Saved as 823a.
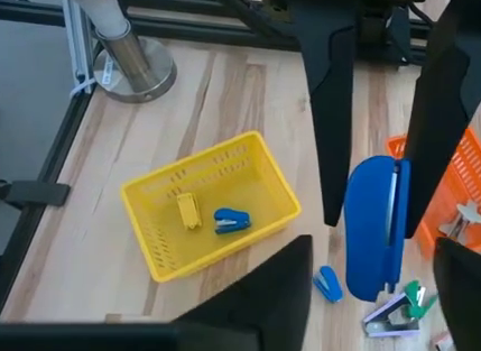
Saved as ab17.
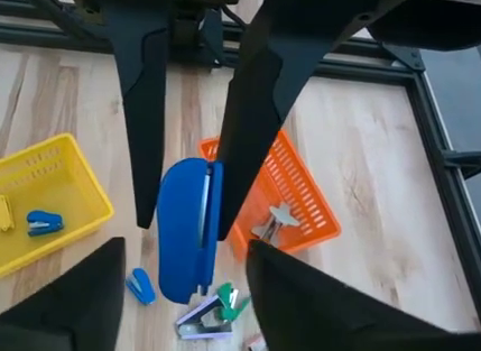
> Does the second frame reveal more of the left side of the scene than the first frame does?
No
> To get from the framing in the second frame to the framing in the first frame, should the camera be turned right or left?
Left
